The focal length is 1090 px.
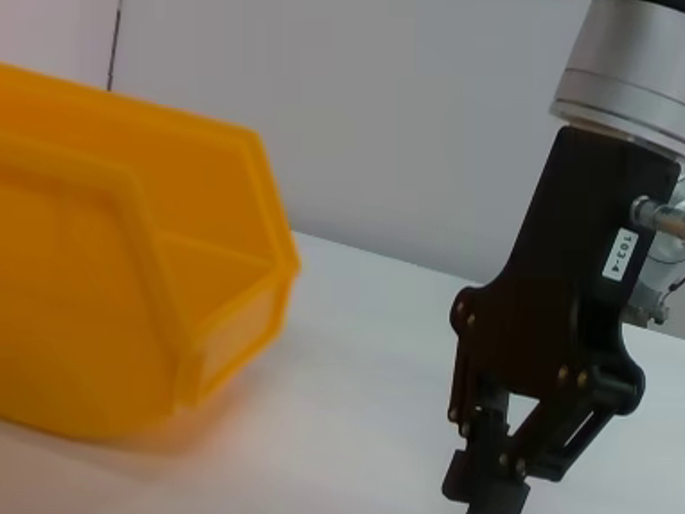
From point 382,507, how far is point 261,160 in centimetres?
17.7

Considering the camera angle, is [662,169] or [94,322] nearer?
[662,169]

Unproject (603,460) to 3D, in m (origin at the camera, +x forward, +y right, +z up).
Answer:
(0.537, 0.129, -0.102)

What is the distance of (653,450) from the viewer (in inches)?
22.15

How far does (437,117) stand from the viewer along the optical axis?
818 mm

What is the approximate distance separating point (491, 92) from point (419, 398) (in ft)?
1.04

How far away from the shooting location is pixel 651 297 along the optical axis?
1.94 metres

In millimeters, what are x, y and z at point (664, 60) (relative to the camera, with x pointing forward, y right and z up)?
(332, 98, 60)

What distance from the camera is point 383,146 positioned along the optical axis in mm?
833

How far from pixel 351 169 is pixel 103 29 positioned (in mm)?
215

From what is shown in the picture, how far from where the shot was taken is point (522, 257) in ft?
1.19

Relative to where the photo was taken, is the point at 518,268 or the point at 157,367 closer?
the point at 518,268

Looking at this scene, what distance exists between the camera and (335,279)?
0.73m

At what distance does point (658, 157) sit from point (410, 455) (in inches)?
8.40

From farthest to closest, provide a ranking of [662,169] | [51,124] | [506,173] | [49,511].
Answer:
[506,173]
[51,124]
[49,511]
[662,169]

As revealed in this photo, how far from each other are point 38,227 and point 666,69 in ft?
0.76

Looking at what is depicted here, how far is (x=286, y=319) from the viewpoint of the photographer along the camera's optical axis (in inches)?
25.04

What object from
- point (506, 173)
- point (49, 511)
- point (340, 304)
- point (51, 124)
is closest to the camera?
point (49, 511)

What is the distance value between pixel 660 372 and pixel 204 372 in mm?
354

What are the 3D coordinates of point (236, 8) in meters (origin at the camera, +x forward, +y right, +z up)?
(0.841, -0.080, 0.188)

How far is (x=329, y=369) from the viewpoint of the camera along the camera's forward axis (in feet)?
1.90

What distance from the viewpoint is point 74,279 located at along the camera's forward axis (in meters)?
0.42

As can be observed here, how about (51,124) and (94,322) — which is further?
(51,124)
